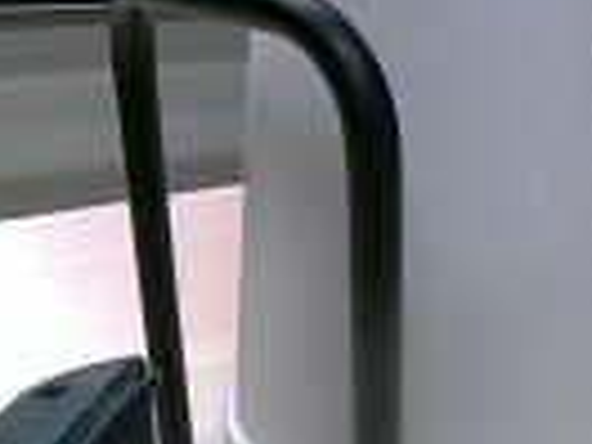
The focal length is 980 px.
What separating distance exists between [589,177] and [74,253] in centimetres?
34.2

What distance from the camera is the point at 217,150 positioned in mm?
1837

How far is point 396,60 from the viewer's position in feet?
0.439

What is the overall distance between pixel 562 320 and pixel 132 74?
7.9cm

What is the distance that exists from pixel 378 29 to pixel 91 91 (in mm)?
1617

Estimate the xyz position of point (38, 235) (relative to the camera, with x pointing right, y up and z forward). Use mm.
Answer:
(-121, -8, 489)

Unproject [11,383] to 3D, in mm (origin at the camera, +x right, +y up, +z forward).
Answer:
(-91, -53, 326)

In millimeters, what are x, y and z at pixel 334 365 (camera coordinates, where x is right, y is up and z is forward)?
(6, -22, 147)

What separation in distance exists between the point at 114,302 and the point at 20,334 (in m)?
0.041

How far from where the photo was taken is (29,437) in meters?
0.075

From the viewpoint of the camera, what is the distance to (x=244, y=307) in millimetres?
164

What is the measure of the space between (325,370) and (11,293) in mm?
284

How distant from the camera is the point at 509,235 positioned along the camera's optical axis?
13.9cm

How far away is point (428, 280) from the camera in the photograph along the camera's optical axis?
0.139 m

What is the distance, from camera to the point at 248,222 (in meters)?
0.160

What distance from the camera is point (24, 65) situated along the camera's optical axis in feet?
5.394

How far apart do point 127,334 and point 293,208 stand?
230mm

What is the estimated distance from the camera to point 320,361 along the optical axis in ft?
0.486
